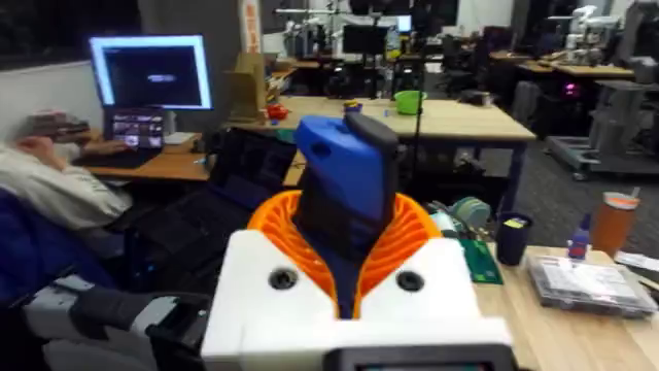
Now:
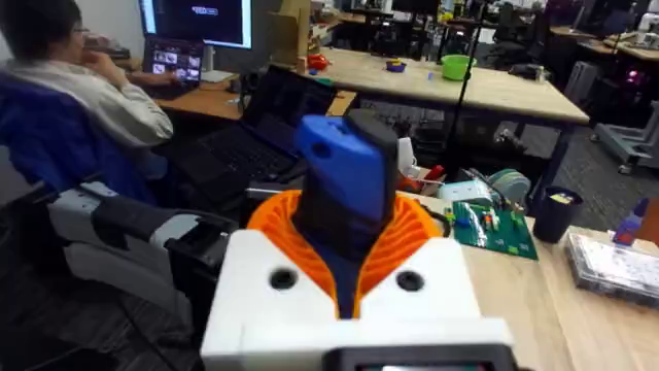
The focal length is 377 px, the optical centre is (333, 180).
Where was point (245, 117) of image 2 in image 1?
[212, 179]
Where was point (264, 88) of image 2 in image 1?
[227, 149]
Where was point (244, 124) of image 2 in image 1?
[212, 185]
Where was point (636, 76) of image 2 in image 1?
[574, 89]
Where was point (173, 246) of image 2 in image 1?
[154, 332]
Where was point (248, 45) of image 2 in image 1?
[207, 106]
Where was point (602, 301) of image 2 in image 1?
[565, 316]
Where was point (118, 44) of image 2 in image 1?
[76, 118]
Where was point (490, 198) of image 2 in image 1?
[454, 228]
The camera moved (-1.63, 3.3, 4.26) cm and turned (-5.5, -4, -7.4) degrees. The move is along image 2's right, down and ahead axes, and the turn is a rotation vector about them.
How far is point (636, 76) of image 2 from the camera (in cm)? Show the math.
Same point in image 1: (574, 89)
Lens distortion: small
Without the rotation = (574, 89) rotated by (5.5, 4, 7.4) degrees = (633, 81)
Disparity in y = 81 - 76 = 5 px, too small to triangulate
Depth ≈ 360.0 cm
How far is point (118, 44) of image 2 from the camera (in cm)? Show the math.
Same point in image 1: (76, 118)
Lens distortion: small
Without the rotation = (76, 118) rotated by (5.5, 4, 7.4) degrees = (119, 53)
Disparity in y = 53 - 44 = 9 px, too small to triangulate
Depth ≈ 214.5 cm
